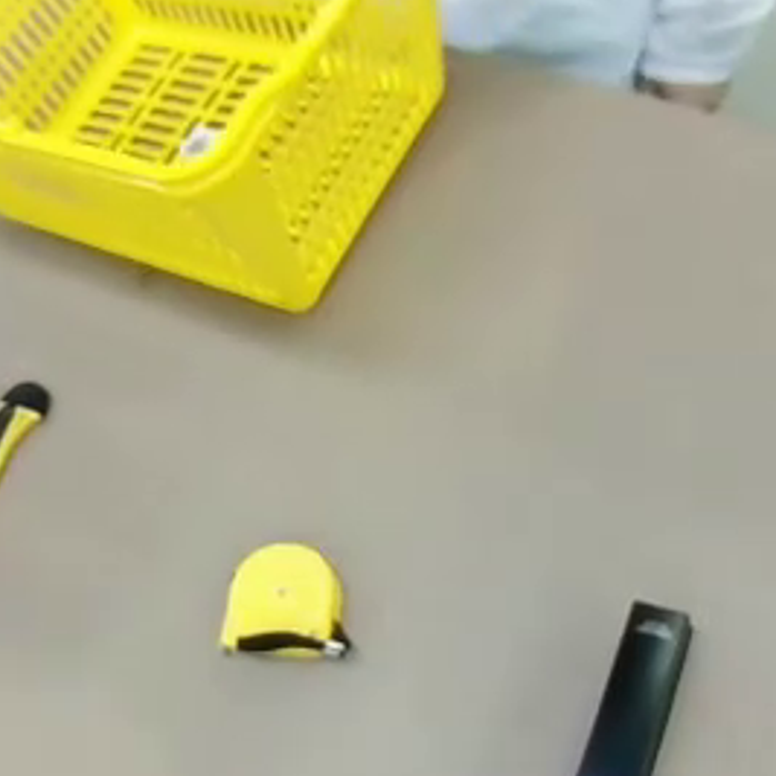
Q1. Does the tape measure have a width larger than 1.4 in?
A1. Yes

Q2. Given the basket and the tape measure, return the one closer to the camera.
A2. The tape measure

